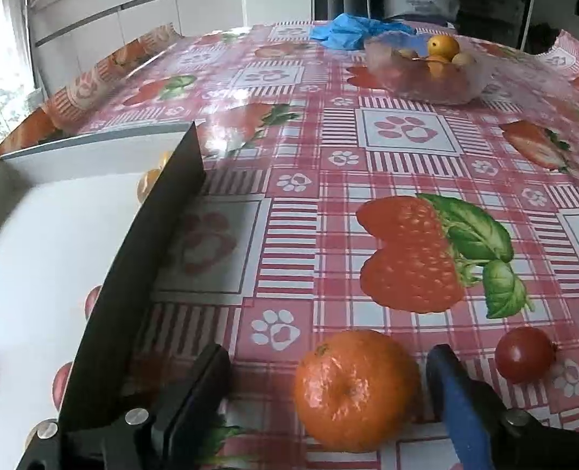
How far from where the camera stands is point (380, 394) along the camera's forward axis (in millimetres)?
83

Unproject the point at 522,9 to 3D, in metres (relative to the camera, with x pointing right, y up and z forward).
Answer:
(1.186, 1.271, 1.165)

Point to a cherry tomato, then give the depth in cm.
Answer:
[523, 352], 9.4 cm

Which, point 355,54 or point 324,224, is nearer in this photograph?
point 324,224

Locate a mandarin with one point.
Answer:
(354, 390)

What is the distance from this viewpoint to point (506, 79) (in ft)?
1.150

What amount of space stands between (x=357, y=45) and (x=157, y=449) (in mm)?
490

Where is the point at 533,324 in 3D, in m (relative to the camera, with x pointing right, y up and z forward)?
(0.111, -0.040, 0.119)

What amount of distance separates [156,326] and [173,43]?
0.594 m

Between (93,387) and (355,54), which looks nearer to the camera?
(93,387)

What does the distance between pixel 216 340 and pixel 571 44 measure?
2.452 feet

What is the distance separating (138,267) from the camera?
0.139 meters

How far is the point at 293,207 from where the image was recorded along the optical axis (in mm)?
184

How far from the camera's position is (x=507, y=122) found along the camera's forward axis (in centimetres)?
25.3

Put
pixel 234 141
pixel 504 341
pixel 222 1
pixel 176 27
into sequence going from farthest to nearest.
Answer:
1. pixel 176 27
2. pixel 222 1
3. pixel 234 141
4. pixel 504 341

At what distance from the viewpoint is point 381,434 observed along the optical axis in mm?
81

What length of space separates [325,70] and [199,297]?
30.2 centimetres

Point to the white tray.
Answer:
(26, 244)

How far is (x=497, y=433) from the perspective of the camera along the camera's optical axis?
57 mm

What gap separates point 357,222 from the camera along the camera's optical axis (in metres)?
0.172
